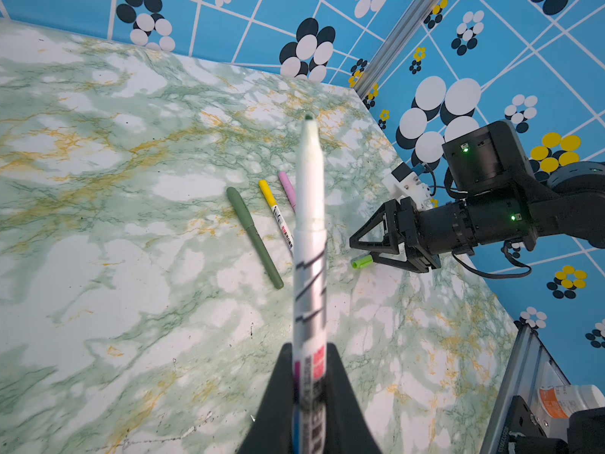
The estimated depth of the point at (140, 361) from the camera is 223mm.
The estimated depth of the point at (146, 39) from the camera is 403mm.
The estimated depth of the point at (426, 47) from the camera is 626mm.
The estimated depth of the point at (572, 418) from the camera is 330mm.
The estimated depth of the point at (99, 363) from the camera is 210mm.
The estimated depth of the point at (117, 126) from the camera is 303mm.
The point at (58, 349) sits 202mm from the camera.
